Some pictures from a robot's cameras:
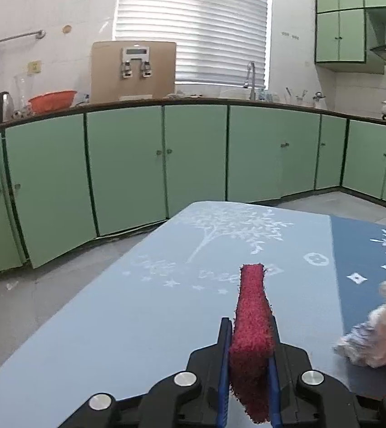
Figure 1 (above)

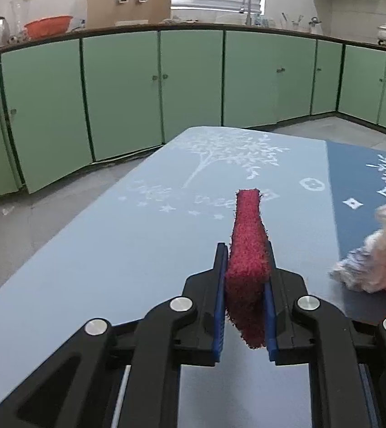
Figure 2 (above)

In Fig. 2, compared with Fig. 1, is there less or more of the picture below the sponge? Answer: more
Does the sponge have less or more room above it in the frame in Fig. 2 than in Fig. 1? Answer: less
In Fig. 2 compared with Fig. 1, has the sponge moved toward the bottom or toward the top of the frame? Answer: toward the top
